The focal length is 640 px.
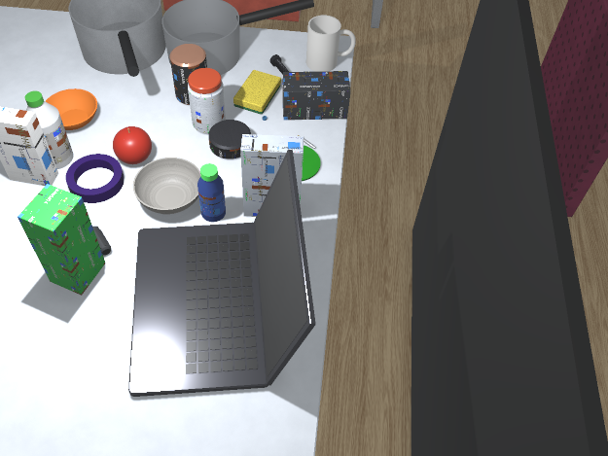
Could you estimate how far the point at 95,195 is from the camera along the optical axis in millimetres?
1185

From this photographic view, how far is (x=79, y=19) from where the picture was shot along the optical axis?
1440 millimetres

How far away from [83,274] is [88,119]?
15.01 inches

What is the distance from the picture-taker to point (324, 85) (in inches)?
51.62

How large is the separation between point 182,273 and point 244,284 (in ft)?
0.361

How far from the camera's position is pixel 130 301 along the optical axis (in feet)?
3.525

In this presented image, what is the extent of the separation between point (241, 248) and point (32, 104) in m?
0.458

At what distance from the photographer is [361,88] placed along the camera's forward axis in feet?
8.310

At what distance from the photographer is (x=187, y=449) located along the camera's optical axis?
93.0cm

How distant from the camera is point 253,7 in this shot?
2.742m

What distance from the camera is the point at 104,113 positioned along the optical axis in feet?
4.424

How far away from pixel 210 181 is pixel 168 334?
272 millimetres

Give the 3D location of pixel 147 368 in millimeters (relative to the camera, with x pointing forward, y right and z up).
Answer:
(991, -244, -218)

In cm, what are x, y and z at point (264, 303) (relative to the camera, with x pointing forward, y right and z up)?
(104.7, -6.5, -12.4)

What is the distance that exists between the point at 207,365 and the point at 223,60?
71.5cm

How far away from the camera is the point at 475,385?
3.673 feet

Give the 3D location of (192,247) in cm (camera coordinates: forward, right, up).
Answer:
(113.2, -19.8, -3.5)
